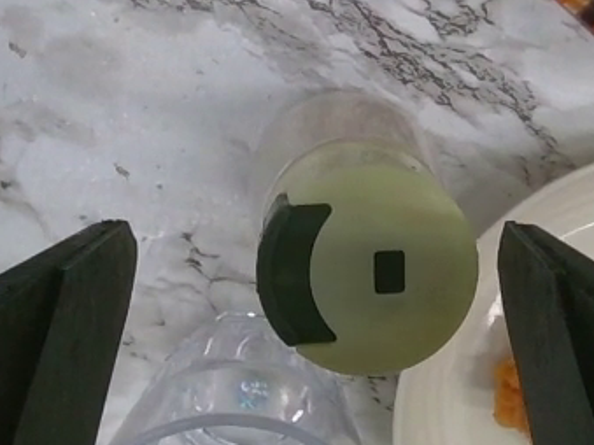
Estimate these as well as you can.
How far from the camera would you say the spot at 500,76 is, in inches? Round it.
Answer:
Maybe 9 in.
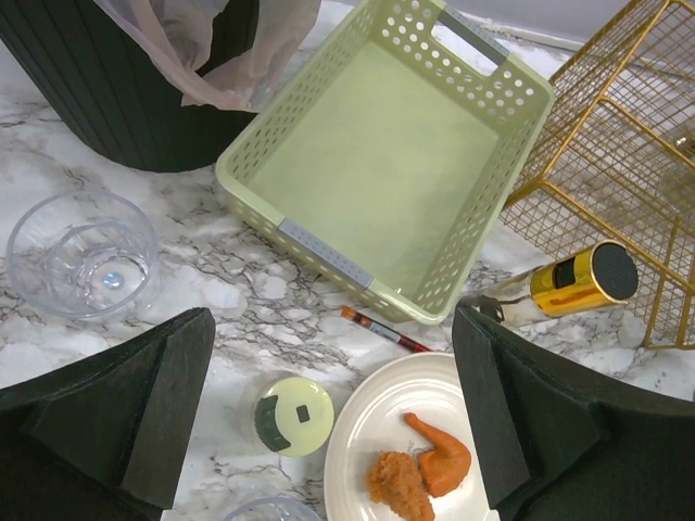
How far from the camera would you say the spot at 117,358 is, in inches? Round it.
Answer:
Maybe 4 in.
